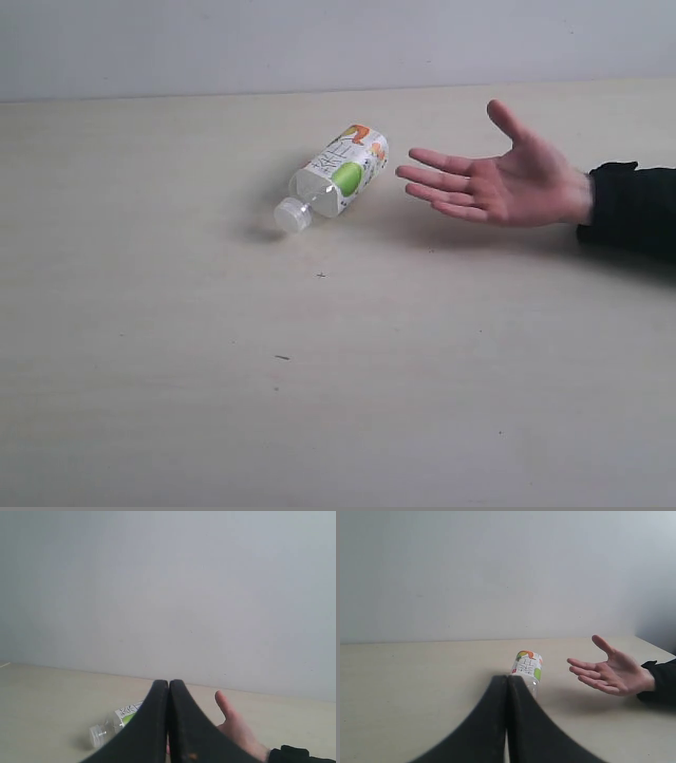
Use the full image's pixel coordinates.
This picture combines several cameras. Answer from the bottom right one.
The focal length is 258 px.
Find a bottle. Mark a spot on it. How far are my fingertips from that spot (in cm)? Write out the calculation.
Where the fingertips would meet: at (510, 694), depth ~ 12.0 cm
Bottle: at (528, 666), depth ~ 51.9 cm
Forward = object depth - fingertip depth = 51.9 - 12.0 = 39.9 cm
Right of the fingertips ~ 4.1 cm
Down from the fingertips ~ 5.1 cm
Total distance = sqrt(forward**2 + right**2 + down**2) = sqrt(39.9**2 + 4.1**2 + 5.1**2) = 40.4 cm
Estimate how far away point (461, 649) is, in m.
0.667
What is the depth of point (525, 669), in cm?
50.8
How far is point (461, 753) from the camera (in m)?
0.061
